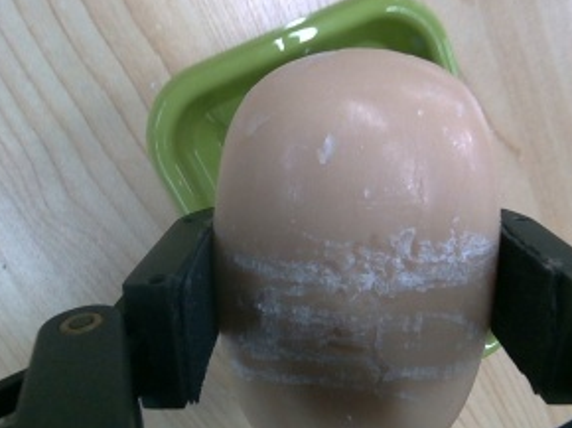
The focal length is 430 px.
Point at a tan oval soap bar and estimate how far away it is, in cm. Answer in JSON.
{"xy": [357, 210], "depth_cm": 6.8}
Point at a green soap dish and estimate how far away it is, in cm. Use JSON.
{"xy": [381, 20], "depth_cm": 11.4}
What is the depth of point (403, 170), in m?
0.068
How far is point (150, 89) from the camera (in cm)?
14.6
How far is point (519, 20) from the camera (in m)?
0.166
